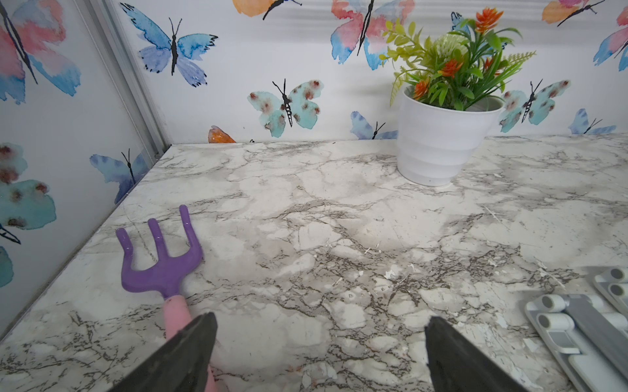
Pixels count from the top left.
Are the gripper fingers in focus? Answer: No, they are blurry.
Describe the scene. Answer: A marble-patterned surface stands against white walls decorated with colorful butterflies. A purple and pink three-pronged tool lies on the left, a potted plant with orange flowers stands at the back, and grey and white objects are partly visible on the right. Two dark, blurry gripper fingers show at the bottom edge.
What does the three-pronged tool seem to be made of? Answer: It seems to be made of plastic.
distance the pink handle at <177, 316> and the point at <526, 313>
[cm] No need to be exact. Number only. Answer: 31
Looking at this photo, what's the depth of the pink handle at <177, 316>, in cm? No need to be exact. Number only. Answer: 19
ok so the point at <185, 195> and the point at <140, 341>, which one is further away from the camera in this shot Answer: point at <185, 195>
